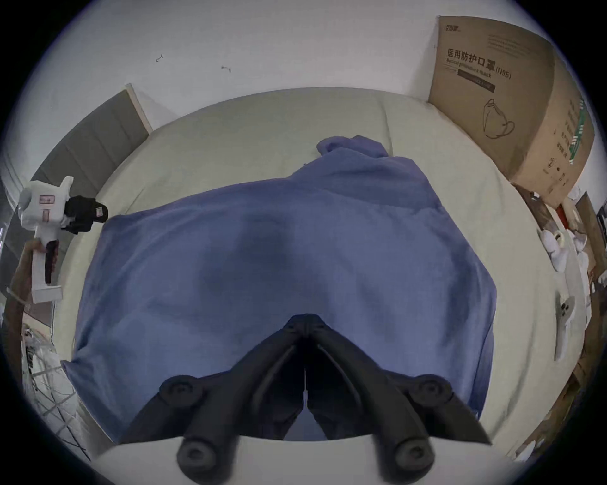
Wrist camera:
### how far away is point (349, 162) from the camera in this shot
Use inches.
8.6 in.

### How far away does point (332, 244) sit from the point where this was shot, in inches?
It's about 7.0 in away.

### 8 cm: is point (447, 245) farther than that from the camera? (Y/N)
Y

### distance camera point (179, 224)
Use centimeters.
Its depth is about 21.6 cm.

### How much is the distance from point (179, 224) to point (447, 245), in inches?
Just about 13.7 in.

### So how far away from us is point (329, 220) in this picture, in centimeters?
The camera is 19.4 cm from point (329, 220).

